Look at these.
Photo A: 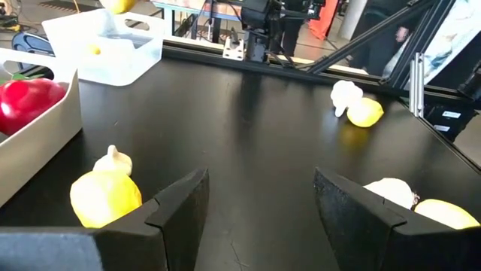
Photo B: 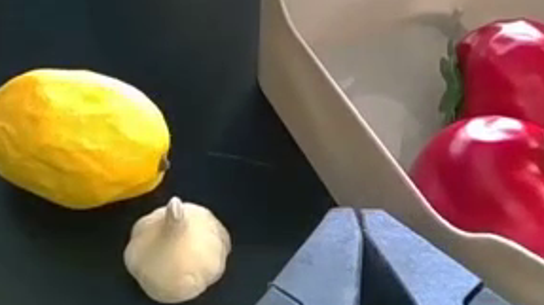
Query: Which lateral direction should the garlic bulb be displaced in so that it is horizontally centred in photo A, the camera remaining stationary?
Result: left
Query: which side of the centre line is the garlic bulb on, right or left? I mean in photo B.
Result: left
